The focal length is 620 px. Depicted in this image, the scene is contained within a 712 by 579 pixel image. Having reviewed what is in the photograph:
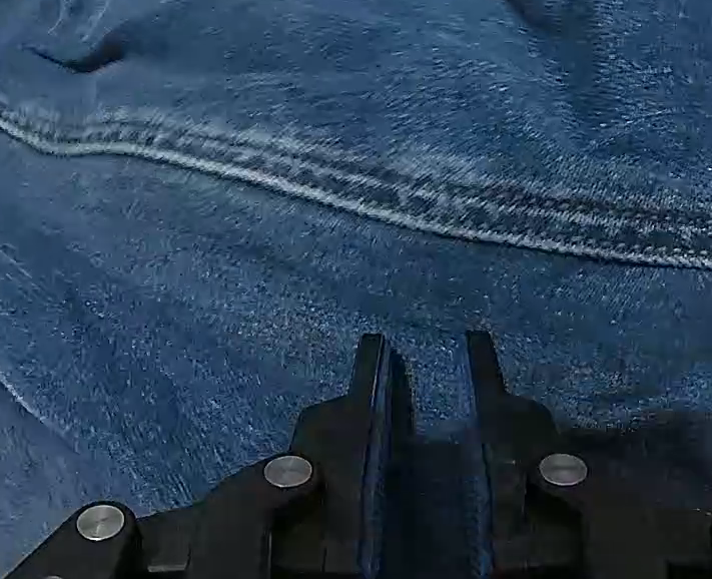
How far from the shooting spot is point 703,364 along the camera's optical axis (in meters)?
0.104

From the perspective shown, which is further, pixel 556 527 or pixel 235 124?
pixel 235 124

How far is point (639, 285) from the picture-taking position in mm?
107

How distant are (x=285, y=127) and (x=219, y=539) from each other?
0.289ft

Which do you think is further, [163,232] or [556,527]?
[163,232]

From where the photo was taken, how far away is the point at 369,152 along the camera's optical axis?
122mm

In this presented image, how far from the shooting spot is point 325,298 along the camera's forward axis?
122mm

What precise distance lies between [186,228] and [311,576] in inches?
3.36

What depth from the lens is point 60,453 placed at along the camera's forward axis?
148mm

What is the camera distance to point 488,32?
12.4 cm

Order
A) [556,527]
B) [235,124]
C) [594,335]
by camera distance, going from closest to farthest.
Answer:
[556,527] → [594,335] → [235,124]

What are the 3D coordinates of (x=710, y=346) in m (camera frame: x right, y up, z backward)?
(0.067, -0.013, -0.104)

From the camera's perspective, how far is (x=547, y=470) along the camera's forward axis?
0.258 feet

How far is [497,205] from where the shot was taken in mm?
113

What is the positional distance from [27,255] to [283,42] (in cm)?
8.8

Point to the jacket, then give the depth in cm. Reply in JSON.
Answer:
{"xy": [378, 135], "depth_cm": 12.2}

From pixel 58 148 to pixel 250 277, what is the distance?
0.076 m

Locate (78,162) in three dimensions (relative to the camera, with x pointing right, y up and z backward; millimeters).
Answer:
(-75, 31, -150)
